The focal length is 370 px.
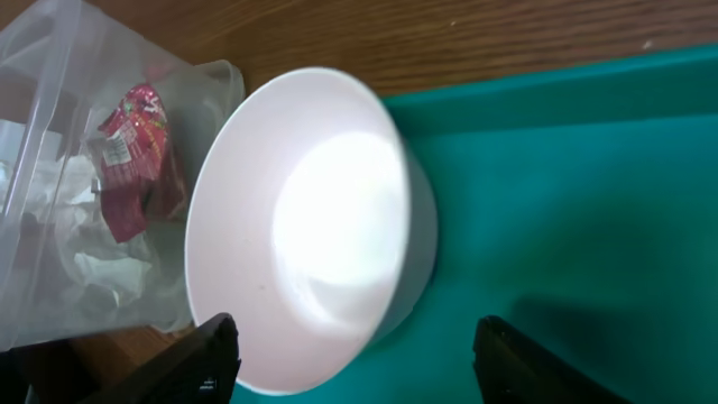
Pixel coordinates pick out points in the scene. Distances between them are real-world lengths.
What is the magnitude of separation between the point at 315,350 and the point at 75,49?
0.179 metres

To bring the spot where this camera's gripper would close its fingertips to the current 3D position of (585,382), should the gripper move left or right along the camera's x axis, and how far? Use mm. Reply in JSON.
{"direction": "right", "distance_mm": 38}

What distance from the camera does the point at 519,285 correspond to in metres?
0.126

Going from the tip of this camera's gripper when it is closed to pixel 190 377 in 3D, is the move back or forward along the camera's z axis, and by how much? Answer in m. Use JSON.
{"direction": "back", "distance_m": 0.026}

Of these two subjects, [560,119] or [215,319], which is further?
[560,119]

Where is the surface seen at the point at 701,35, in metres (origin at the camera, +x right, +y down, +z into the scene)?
(0.106, -0.050, 0.111)

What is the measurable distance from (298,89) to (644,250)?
0.438ft

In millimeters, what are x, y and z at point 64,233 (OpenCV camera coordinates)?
(-144, 17, 178)

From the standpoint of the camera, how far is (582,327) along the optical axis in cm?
11.4

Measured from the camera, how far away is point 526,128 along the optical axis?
0.135m

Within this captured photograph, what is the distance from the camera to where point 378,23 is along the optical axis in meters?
0.191

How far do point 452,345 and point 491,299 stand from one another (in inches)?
0.92

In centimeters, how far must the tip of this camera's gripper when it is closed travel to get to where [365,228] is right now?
6.8

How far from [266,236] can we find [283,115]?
0.061 meters

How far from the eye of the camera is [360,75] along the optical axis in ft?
0.630

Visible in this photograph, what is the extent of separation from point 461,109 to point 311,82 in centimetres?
6.0

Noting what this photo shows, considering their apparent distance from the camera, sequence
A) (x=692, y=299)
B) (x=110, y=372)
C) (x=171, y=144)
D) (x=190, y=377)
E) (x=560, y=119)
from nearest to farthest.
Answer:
(x=190, y=377)
(x=692, y=299)
(x=560, y=119)
(x=171, y=144)
(x=110, y=372)

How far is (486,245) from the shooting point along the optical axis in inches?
5.34

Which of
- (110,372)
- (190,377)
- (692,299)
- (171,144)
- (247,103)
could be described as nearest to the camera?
(190,377)

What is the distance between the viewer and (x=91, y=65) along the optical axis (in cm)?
17.9

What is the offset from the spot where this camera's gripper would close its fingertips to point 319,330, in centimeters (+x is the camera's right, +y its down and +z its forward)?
(-1.6, 2.2, 6.4)

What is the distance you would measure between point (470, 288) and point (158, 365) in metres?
0.106

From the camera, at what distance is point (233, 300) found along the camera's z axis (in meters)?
0.165

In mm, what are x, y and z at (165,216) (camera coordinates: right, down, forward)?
(-118, 10, 224)

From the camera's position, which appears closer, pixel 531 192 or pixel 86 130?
pixel 531 192

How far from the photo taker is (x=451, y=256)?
143mm

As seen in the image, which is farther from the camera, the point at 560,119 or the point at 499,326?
the point at 560,119
